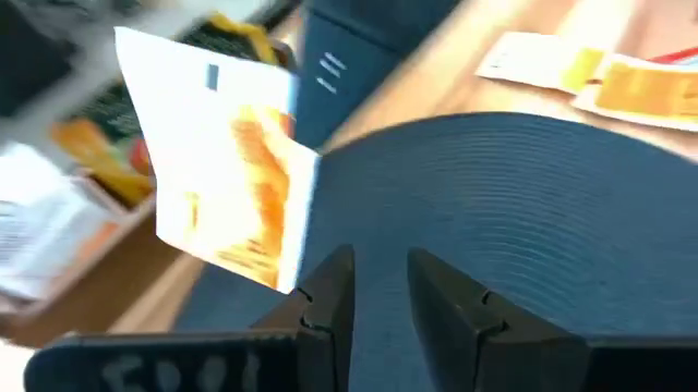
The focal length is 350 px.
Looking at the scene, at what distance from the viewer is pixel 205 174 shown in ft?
0.396

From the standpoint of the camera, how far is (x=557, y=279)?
0.637 ft

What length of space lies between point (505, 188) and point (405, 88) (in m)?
0.128

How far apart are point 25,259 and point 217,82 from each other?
20.0 cm

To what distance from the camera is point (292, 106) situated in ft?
0.314

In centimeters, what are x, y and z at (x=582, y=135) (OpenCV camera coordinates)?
(15.9, -4.4, 24.2)

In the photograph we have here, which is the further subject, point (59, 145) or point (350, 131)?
point (350, 131)

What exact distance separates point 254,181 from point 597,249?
0.193 m

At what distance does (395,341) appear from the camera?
0.192 metres

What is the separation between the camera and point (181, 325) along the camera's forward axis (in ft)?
0.714

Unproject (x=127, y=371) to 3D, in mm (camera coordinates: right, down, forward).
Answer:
(-23, 18, 36)

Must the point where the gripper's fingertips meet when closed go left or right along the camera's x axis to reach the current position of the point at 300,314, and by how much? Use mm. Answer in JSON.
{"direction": "left", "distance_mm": 20}

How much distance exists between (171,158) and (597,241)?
8.74 inches

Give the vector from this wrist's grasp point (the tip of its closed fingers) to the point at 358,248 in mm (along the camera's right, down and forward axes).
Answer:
(-6, 12, 115)

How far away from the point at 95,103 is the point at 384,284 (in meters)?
0.217

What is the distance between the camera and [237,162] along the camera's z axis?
115 mm

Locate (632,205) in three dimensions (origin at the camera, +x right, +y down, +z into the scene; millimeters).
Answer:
(168, 4, 209)

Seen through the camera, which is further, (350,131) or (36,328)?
(350,131)

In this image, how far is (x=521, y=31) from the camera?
1.052ft

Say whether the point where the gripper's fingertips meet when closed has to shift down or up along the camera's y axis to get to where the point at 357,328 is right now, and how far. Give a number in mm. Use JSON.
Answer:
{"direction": "down", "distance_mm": 54}

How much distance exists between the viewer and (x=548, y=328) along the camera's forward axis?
62 mm

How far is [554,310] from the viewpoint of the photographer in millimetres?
186

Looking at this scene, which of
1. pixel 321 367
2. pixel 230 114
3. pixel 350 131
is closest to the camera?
pixel 321 367

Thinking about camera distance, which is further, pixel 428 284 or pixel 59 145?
pixel 59 145

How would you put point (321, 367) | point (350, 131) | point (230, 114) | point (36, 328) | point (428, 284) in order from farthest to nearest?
point (350, 131) > point (36, 328) > point (230, 114) > point (428, 284) > point (321, 367)

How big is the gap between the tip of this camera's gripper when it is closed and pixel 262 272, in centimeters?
5.0
